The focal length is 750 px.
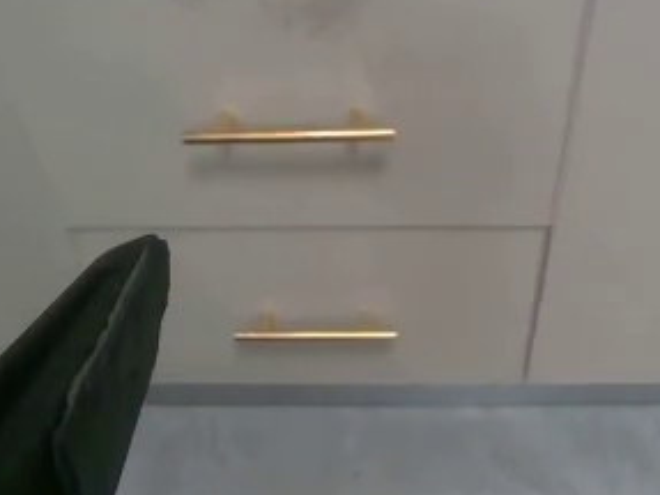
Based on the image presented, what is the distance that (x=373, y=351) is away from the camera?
802mm

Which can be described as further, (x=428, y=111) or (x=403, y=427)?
(x=403, y=427)

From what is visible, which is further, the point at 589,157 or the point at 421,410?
the point at 421,410

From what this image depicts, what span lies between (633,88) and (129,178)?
0.407m

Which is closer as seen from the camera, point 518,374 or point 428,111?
point 428,111

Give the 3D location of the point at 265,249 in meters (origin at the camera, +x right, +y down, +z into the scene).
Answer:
(-0.055, 0.002, 0.692)

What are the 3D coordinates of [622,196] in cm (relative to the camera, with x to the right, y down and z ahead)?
(25.1, -4.4, 62.6)

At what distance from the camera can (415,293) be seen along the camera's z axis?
72.5 cm

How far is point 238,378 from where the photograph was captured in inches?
33.45

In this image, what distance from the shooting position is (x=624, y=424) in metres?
0.799

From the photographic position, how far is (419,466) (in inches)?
30.67

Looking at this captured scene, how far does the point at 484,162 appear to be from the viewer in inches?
23.86

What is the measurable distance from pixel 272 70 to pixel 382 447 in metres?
0.425

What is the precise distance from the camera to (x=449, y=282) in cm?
70.9

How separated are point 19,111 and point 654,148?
0.495 m

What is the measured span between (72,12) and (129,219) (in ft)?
0.638

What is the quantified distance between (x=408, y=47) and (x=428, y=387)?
43.6 centimetres

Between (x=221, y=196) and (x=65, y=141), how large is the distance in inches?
5.04

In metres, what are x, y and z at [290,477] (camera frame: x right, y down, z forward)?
(-0.037, 0.236, 0.776)

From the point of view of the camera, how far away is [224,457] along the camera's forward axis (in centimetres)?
79.9

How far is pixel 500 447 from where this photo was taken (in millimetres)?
786
